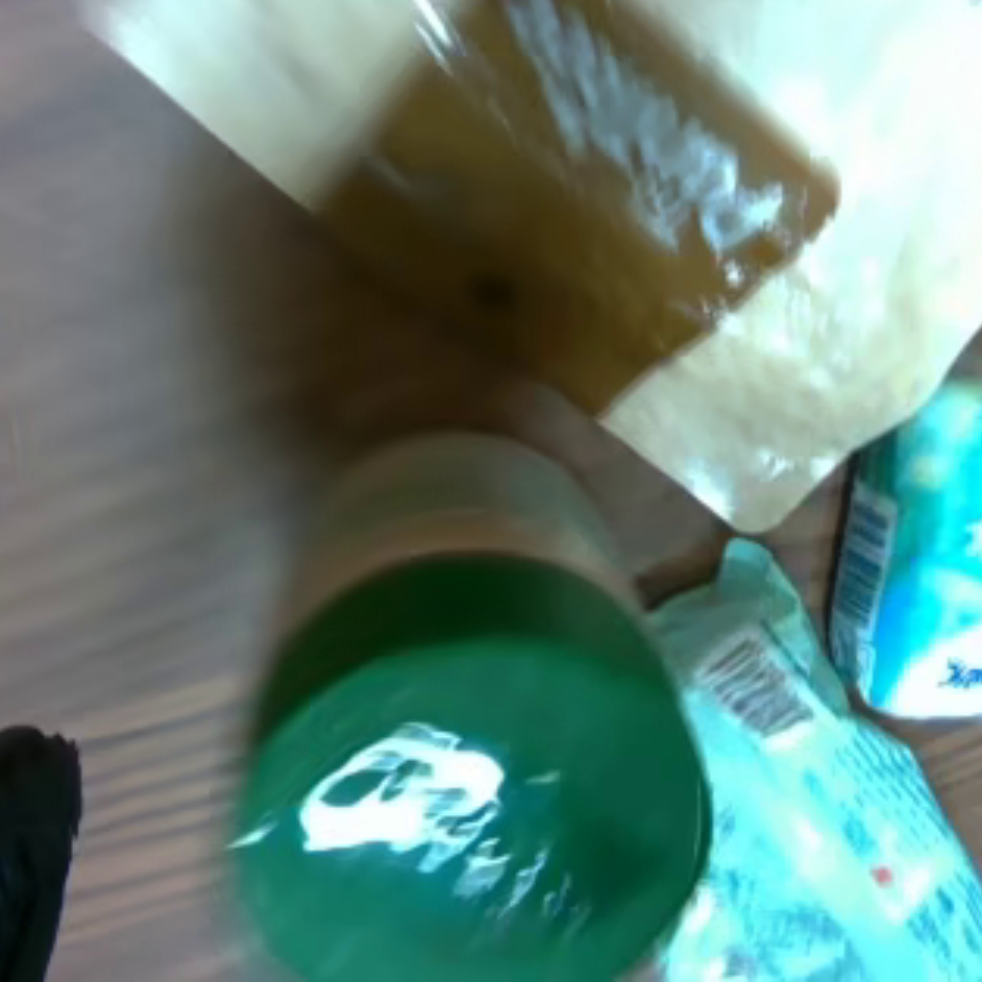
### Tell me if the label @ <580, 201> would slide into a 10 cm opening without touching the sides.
Yes.

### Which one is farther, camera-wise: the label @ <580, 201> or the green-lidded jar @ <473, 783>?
label

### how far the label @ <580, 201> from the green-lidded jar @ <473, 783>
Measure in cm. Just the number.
9.5

